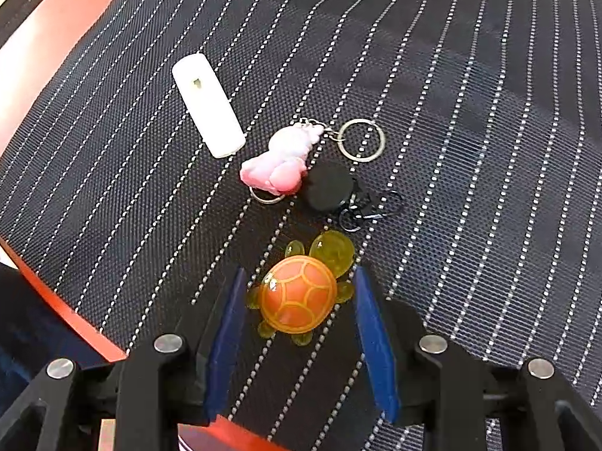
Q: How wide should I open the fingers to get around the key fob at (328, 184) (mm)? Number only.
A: 25
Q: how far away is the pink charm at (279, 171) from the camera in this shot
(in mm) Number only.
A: 164
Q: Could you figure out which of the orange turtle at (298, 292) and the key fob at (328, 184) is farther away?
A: key fob
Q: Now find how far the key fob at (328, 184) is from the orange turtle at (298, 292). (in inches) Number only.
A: 2.6
